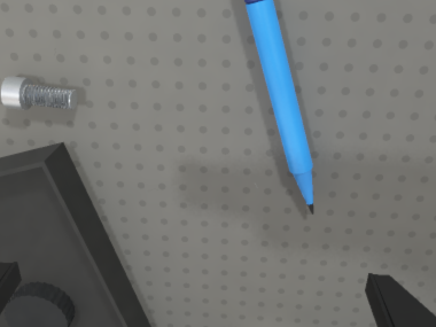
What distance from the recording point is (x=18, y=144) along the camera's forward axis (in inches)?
9.41

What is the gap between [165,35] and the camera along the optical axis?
0.671 ft

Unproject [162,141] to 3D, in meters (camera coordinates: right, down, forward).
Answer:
(-0.029, -0.012, 0.230)

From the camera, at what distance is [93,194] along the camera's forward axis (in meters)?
0.249

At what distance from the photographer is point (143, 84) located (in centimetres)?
21.7

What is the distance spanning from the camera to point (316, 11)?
7.59 inches

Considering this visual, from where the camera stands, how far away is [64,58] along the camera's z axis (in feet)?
0.704

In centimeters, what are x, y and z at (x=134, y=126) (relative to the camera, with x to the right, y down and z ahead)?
(-4.2, -1.9, 22.7)

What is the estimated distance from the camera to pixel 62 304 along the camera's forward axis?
274 mm

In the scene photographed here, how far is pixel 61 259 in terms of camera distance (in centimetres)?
26.8

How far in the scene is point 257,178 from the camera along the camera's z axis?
0.768ft
